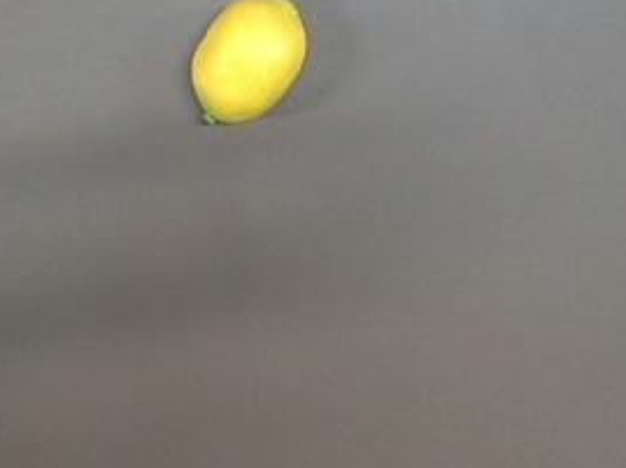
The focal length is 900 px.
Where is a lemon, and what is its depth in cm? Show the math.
Position in the image: (252, 47)
Opposite edges: (202, 104), (296, 10)
Apparent size = √((296 - 202)² + (104 - 10)²) = 133 px
Real size ≈ 8.2 cm
Distance = focal length · real size / apparent size = 900 · 8.2 / 133 = 55.5 cm
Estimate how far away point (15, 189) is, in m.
0.632
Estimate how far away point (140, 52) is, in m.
0.609
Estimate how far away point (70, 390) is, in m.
0.663
